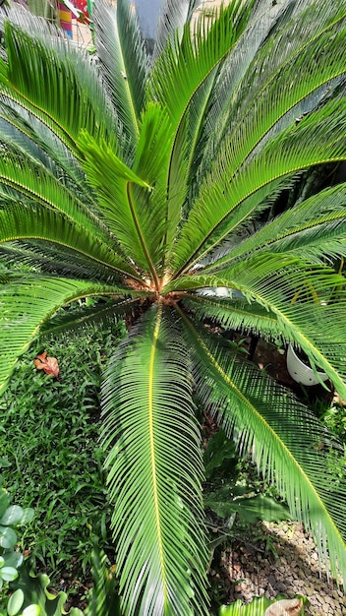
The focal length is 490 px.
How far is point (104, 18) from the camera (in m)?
1.750
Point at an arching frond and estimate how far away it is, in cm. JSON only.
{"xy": [91, 314], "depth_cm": 148.7}
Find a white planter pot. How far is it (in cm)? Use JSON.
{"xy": [302, 370], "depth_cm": 175.3}
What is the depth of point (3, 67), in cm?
111.2
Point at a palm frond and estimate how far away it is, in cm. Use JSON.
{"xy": [122, 200], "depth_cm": 118.6}
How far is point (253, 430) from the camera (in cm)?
117.8
